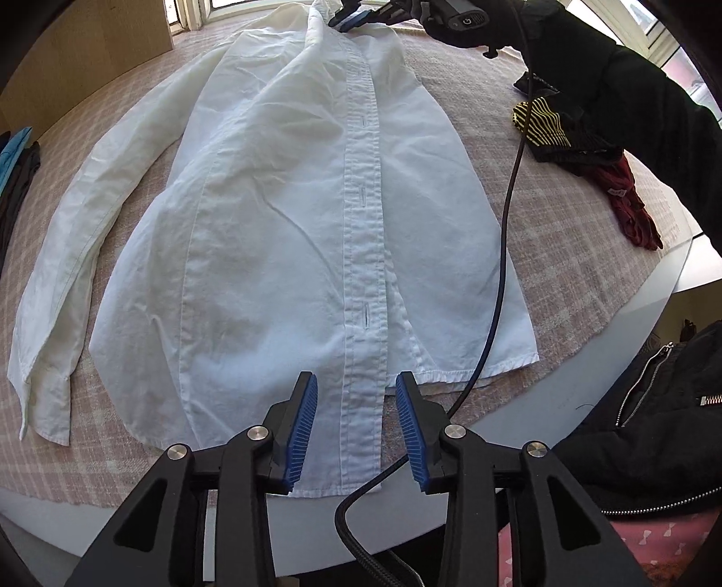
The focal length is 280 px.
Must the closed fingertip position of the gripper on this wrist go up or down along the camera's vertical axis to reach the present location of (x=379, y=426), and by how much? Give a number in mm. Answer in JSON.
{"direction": "down", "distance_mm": 32}

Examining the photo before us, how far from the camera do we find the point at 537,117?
0.684 ft

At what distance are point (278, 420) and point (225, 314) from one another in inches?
2.67

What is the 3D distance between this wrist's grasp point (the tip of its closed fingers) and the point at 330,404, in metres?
0.024

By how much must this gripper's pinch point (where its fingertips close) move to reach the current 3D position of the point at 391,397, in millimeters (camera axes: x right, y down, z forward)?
(20, 19, 23)

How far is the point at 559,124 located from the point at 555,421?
1.071ft

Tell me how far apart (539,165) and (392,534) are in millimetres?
366

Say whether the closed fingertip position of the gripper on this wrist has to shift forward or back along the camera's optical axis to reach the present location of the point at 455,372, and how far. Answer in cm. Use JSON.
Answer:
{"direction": "forward", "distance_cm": 2.8}

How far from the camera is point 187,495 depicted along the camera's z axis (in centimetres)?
5.1

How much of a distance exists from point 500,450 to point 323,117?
212mm

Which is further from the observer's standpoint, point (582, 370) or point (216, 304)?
point (582, 370)

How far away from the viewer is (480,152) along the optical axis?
0.701 ft

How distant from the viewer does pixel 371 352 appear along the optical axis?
0.474 ft

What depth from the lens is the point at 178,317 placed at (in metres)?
0.119

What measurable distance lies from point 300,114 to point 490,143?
0.189 m

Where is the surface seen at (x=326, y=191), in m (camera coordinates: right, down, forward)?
(-0.019, -0.068, 0.156)

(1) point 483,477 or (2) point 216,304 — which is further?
(2) point 216,304

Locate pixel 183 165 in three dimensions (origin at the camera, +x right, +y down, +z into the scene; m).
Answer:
(-0.124, -0.100, 0.151)

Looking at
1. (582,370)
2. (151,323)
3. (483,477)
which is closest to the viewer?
(483,477)

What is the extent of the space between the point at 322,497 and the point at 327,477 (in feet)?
0.051

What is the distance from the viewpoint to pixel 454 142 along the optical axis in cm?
19.1

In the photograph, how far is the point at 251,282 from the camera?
0.137 meters

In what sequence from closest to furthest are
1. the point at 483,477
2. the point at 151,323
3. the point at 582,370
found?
the point at 483,477
the point at 151,323
the point at 582,370

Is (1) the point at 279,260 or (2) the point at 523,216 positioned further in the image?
(2) the point at 523,216

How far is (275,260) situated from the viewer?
0.469ft

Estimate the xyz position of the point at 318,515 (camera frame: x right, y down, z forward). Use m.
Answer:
(-0.024, 0.128, 0.132)

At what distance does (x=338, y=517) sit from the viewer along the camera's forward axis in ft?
0.435
